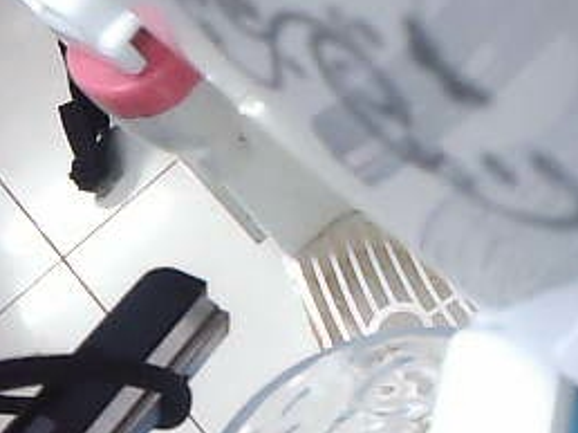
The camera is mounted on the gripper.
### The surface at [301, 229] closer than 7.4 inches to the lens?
No.

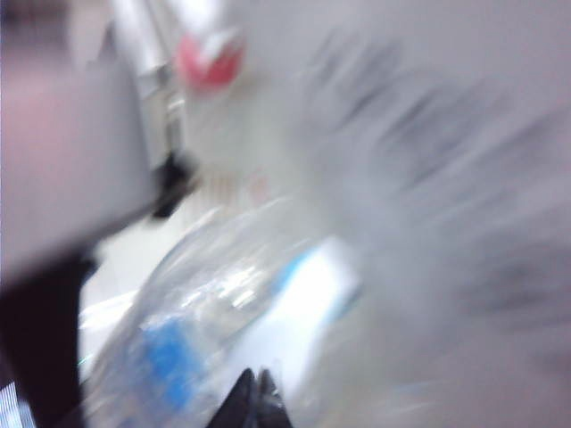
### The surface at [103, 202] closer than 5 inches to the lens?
Yes.

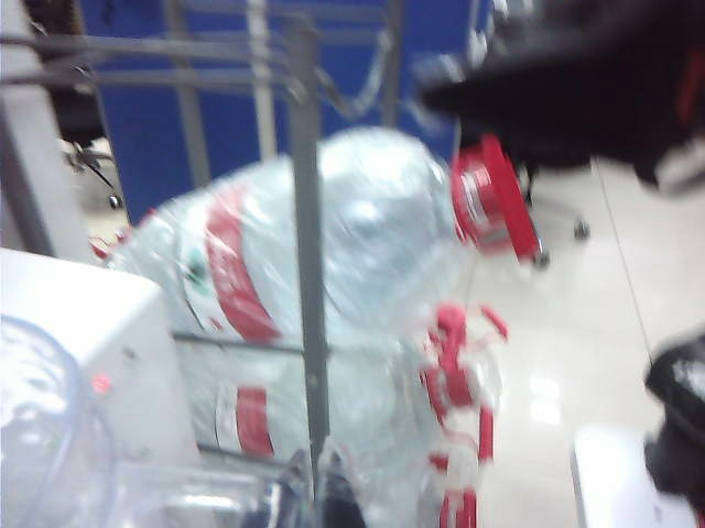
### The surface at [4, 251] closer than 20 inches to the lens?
Yes.

